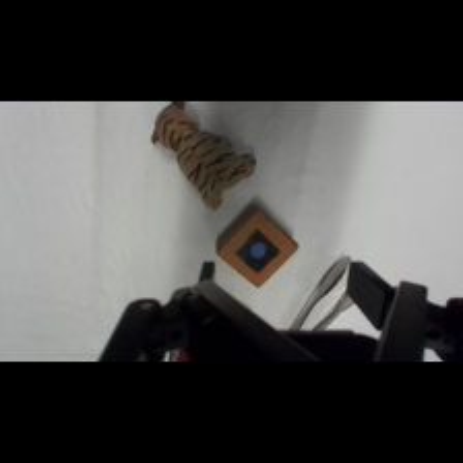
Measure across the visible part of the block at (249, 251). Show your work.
Actual size ≈ 8.9 cm
Edge pixels: (233, 268), (275, 226)
Size in pixels = √((275 − 233)² + (268 − 226)²) = 59 px
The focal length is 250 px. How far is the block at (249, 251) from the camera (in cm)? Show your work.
Distance from the camera = focal length × actual size ÷ size in pixels = 250 × 8.9 ÷ 59 = 37.7 cm
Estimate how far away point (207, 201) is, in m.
0.336
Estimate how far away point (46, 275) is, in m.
0.396
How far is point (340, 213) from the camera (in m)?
0.408
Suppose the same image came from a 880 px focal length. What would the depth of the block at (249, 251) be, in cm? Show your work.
Distance from the camera = focal length × actual size ÷ size in pixels = 880 × 8.9 ÷ 59 = 132.7 cm
